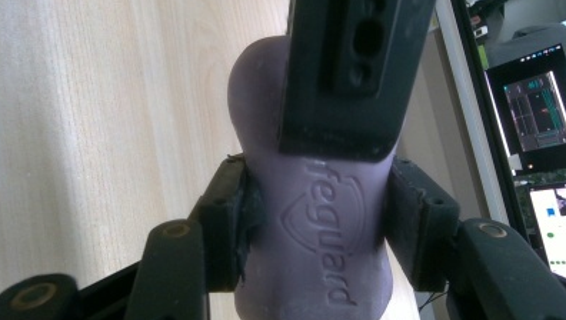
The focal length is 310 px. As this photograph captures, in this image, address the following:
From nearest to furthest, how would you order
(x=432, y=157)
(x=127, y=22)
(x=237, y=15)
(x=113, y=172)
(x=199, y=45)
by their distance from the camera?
(x=113, y=172) < (x=127, y=22) < (x=199, y=45) < (x=237, y=15) < (x=432, y=157)

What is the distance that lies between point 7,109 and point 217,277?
139 millimetres

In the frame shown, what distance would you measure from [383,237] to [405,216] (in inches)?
0.54

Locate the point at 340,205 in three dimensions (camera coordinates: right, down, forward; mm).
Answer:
(14, 11, 75)

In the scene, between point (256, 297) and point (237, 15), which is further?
point (237, 15)

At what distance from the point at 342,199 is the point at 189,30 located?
216 mm

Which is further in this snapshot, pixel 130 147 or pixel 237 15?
pixel 237 15

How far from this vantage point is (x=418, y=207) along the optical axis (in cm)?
6.7

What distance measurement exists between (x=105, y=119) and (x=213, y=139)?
0.078 m

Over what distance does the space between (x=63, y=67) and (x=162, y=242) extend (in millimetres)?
150

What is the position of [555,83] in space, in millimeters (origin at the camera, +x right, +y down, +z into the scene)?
(803, -226, 895)

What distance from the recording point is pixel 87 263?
154 millimetres

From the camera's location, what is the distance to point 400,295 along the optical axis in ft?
1.571

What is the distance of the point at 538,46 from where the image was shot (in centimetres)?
91.2

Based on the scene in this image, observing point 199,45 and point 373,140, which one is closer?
point 373,140

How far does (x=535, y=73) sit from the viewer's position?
3.017ft

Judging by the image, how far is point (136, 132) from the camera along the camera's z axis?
0.616 feet

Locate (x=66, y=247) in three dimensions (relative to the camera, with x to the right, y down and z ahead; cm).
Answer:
(-10.2, 4.2, 14.8)

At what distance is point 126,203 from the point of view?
0.573ft

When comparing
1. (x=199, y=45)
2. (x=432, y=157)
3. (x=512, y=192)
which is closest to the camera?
(x=199, y=45)

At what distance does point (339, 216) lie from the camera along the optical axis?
2.98 inches

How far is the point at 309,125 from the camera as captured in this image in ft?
0.225

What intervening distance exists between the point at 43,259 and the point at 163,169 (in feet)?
0.249
